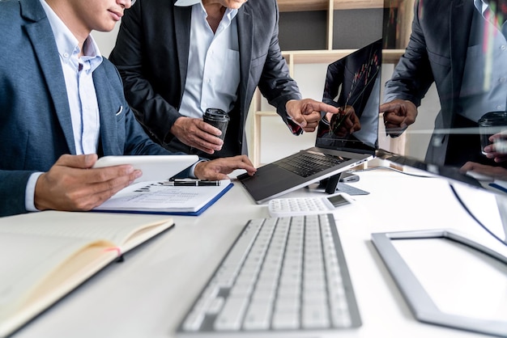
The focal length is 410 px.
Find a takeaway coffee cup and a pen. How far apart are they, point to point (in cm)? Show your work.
Takeaway coffee cup: at (217, 120), depth ~ 105.1 cm
Pen: at (193, 183), depth ~ 97.0 cm
Gap in the image plane ~ 16.6 cm
Depth gap = 105.1 - 97.0 = 8.1 cm
Distance = sqrt(gap in the image plane**2 + depth gap**2) = sqrt(16.6**2 + 8.1**2) = 18.5 cm
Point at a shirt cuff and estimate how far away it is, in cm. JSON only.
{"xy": [31, 192], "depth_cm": 69.1}
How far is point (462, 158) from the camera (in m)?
0.508
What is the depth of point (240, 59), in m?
1.485
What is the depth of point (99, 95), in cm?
112.0
